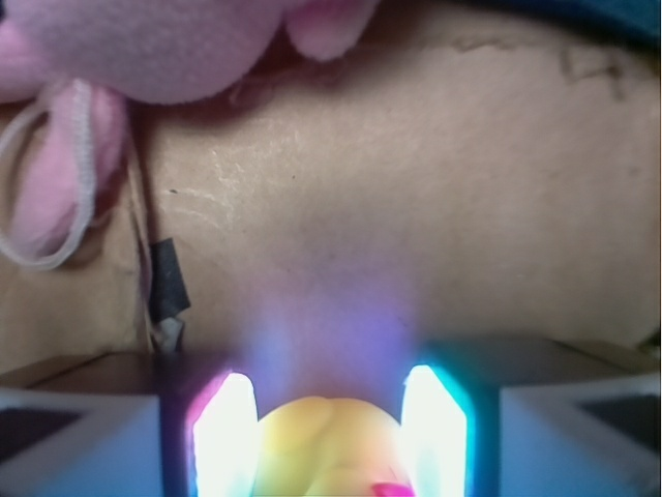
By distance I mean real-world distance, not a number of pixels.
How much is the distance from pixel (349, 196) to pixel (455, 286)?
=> roughly 2.4cm
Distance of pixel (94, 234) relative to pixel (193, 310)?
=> roughly 2.1cm
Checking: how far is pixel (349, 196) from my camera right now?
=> roughly 5.6cm
